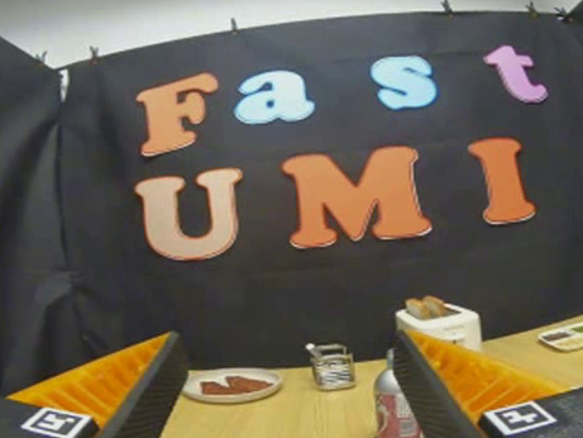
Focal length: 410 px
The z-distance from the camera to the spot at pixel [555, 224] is 88.9 cm.
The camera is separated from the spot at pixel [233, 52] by 105.1 cm.
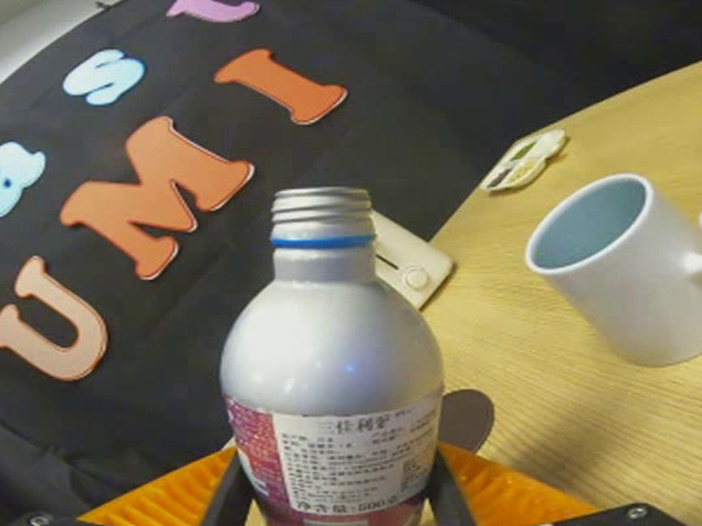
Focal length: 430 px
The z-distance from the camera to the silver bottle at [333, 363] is 9.2 cm.
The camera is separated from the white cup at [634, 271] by 12.3 cm.
